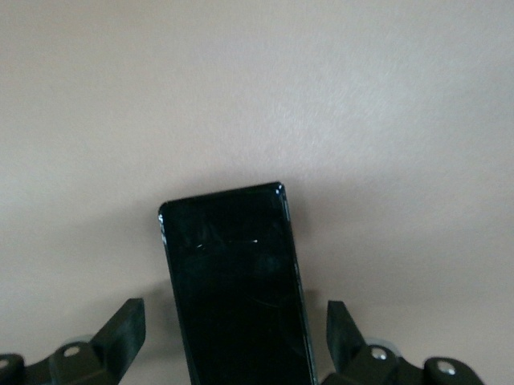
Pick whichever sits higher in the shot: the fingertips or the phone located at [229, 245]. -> the phone located at [229, 245]
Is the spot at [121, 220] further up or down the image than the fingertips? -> up
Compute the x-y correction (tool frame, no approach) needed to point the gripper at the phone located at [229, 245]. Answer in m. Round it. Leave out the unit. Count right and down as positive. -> [0.00, -0.03]
